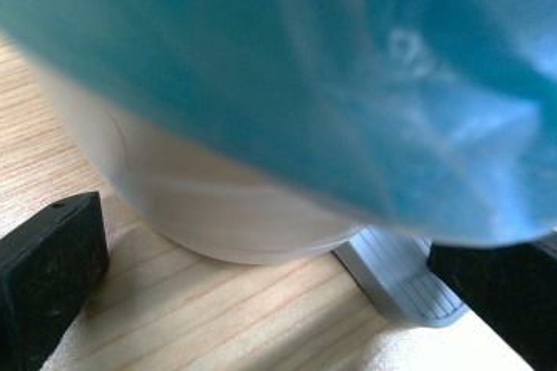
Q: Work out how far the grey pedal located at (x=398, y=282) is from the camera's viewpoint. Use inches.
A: 3
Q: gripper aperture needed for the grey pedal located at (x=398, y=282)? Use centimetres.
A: 2
